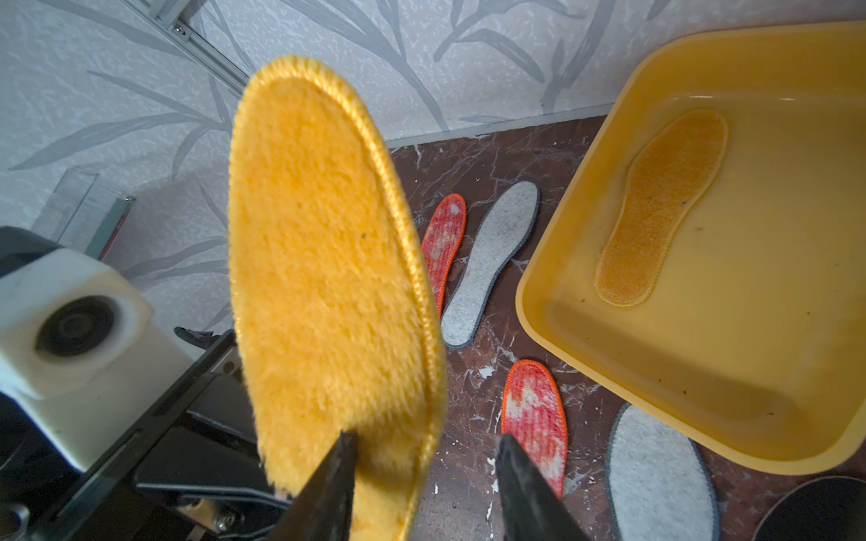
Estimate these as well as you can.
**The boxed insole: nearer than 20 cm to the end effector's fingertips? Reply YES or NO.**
NO

